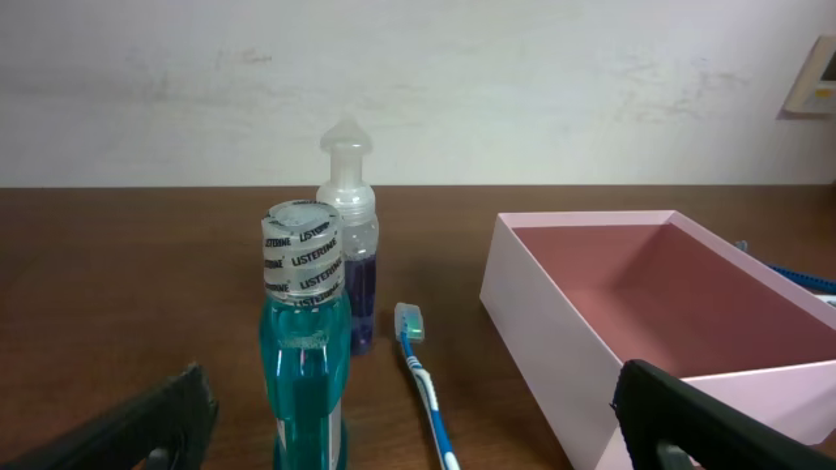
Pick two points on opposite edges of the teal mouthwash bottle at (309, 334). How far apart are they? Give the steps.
True size ≈ 3.7 cm
Edges: (259, 334), (350, 334)
Apparent size = 350 - 259 = 91 px
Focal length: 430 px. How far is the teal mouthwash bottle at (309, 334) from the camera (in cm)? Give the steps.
Distance from the camera = focal length * true size / apparent size = 430 * 3.7 / 91 = 17.5 cm
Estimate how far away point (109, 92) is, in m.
0.498
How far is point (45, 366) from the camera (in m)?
0.300
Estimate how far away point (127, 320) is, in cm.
34.8
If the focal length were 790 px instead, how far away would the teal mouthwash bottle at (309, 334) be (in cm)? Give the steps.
Distance from the camera = focal length * true size / apparent size = 790 * 3.7 / 91 = 32.1 cm
